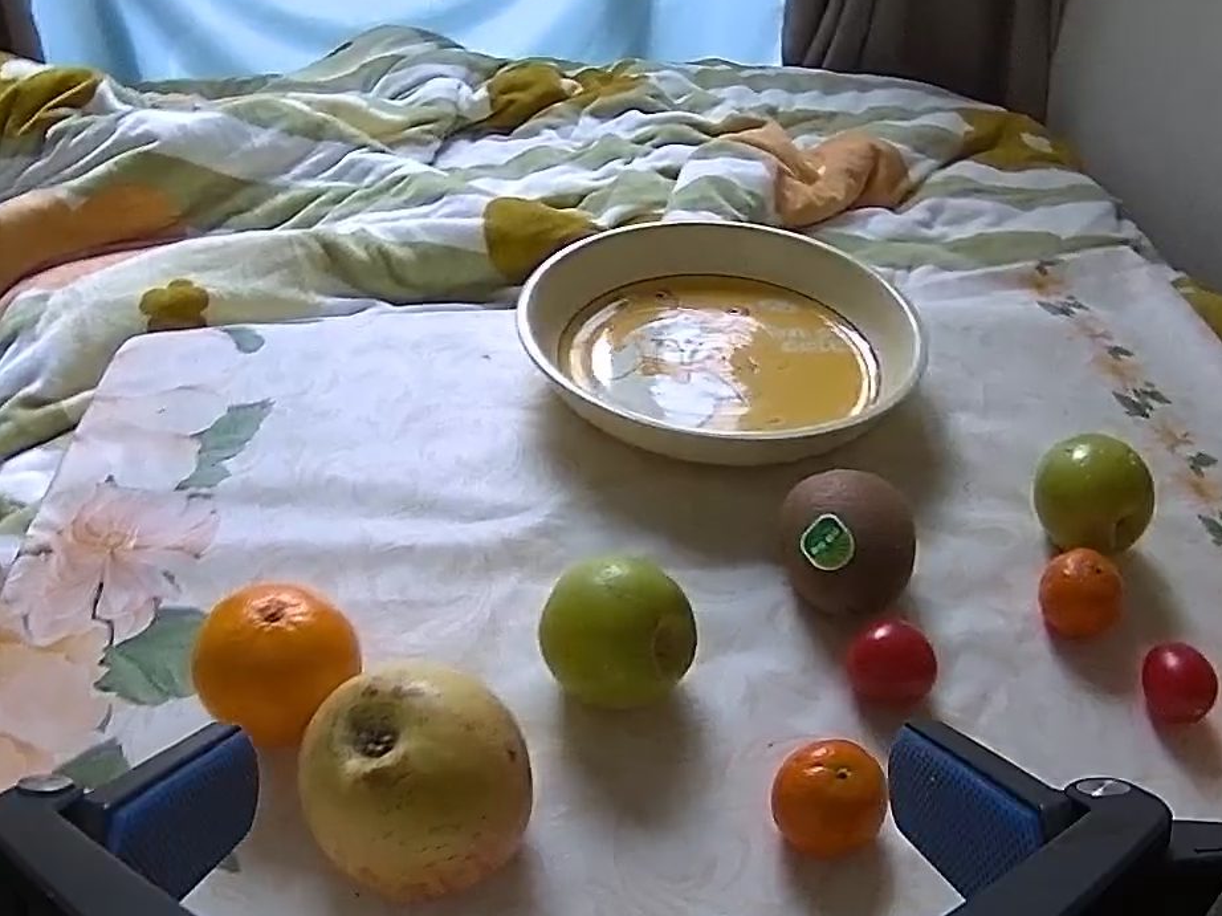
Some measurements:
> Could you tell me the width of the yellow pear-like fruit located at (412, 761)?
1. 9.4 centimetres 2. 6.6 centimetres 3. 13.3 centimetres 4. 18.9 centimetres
2
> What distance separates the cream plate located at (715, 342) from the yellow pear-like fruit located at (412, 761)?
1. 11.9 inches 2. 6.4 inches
1
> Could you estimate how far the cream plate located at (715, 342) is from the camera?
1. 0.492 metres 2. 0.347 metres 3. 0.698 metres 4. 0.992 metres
1
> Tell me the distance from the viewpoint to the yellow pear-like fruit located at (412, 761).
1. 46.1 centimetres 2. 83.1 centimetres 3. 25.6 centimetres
3
